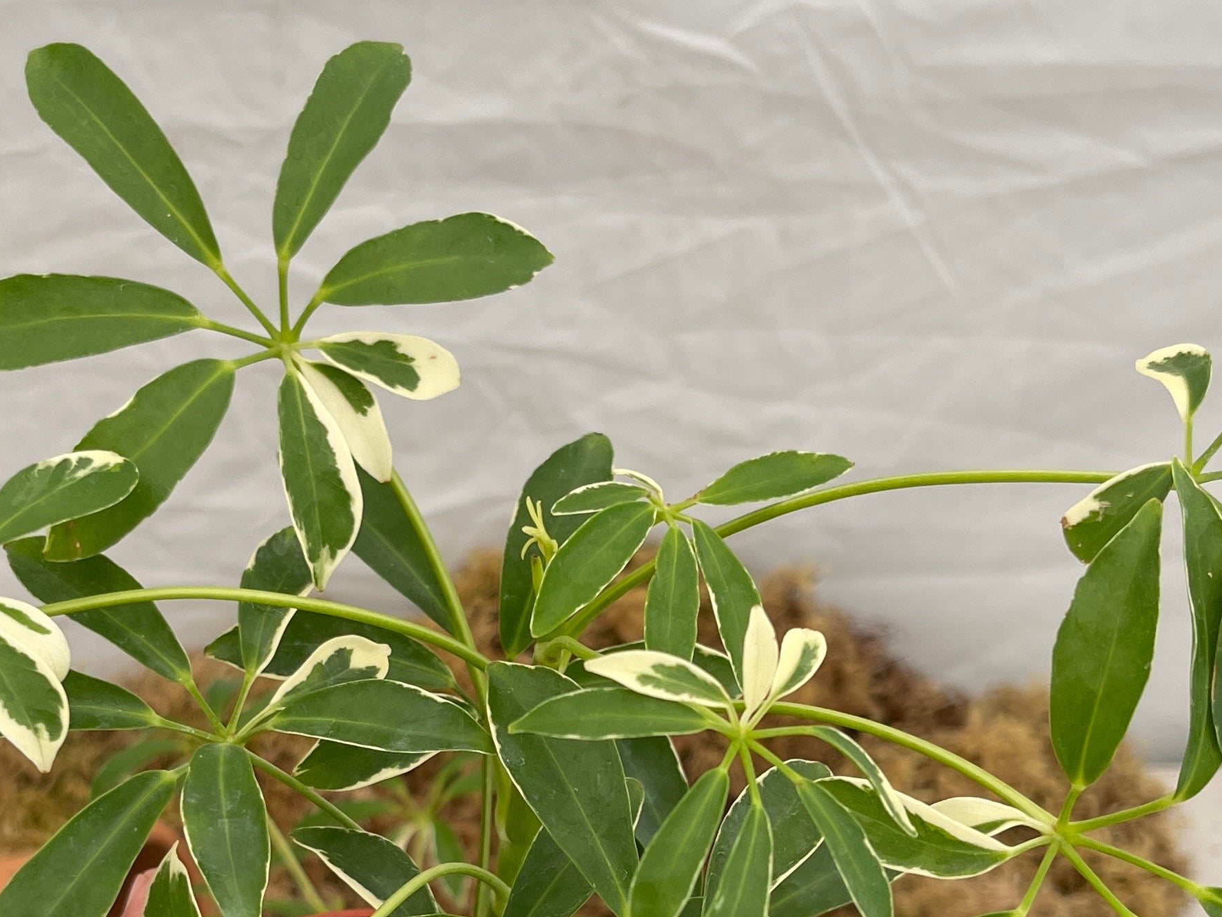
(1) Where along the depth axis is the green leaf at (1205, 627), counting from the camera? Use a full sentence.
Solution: The distance between the camera and the green leaf at (1205, 627) comes out to 37.5 centimeters.
